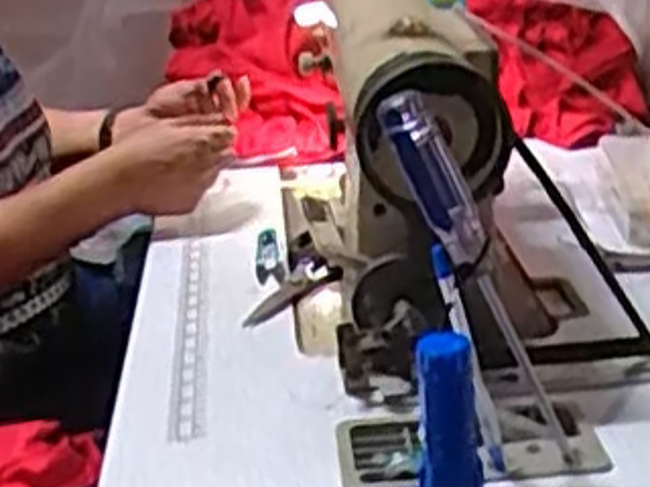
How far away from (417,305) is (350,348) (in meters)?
0.052

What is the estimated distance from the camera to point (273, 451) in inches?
27.62

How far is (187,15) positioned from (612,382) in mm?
920

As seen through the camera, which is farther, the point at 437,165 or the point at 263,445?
the point at 263,445

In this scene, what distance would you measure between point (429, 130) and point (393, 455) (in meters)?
0.181

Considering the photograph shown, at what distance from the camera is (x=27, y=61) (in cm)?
182.2

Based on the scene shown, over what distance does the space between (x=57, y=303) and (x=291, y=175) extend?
10.14 inches

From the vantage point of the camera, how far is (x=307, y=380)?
0.777m

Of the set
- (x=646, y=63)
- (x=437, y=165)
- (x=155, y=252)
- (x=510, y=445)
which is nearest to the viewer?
(x=437, y=165)

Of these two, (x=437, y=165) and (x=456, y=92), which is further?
(x=456, y=92)

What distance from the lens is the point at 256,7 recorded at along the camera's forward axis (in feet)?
4.560

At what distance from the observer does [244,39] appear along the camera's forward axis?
1.434 m

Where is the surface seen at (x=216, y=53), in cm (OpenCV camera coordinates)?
(-13.3, -23.3, 148.7)

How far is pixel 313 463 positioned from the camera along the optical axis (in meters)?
0.680

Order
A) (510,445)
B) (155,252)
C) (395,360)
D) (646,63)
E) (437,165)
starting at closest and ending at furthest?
(437,165)
(510,445)
(395,360)
(155,252)
(646,63)

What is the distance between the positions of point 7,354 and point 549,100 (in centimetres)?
61.4

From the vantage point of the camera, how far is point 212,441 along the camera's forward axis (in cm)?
72.8

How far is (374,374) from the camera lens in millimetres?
755

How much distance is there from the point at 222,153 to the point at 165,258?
0.381 ft

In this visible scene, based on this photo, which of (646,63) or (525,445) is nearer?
(525,445)

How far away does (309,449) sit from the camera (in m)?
0.696

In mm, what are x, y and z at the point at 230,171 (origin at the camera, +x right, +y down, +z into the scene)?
(-90, -69, 1158)

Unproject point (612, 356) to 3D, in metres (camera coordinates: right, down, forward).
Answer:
(0.188, 0.074, 0.779)
